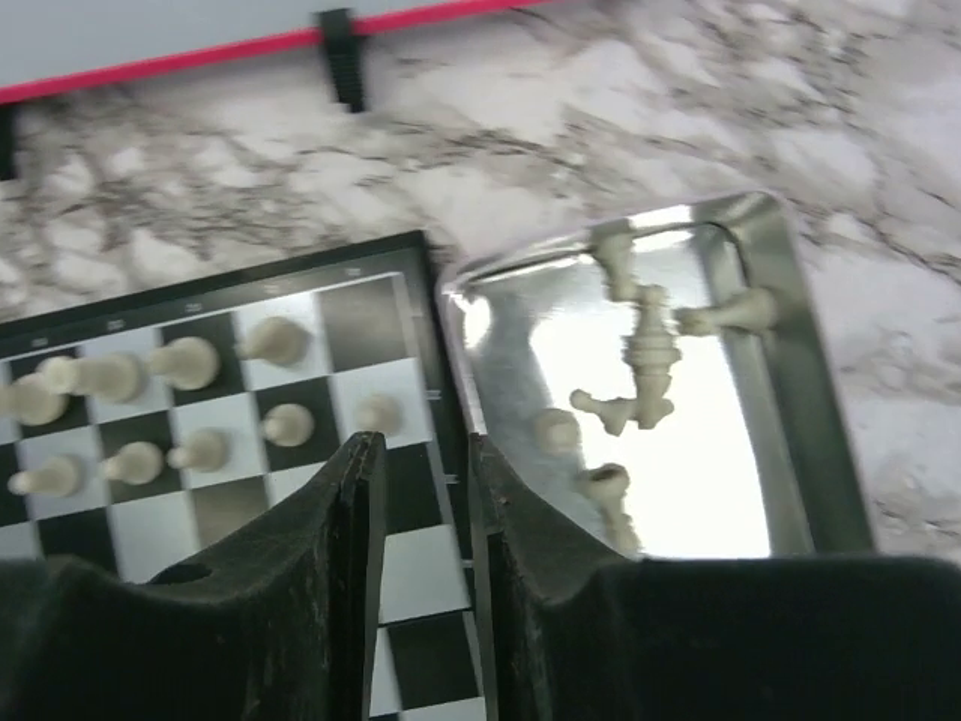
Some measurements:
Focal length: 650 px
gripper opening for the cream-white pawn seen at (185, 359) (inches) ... 1.0
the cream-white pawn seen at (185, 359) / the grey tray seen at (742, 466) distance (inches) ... 8.4
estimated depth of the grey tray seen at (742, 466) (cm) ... 24.9
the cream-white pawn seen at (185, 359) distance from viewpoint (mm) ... 239
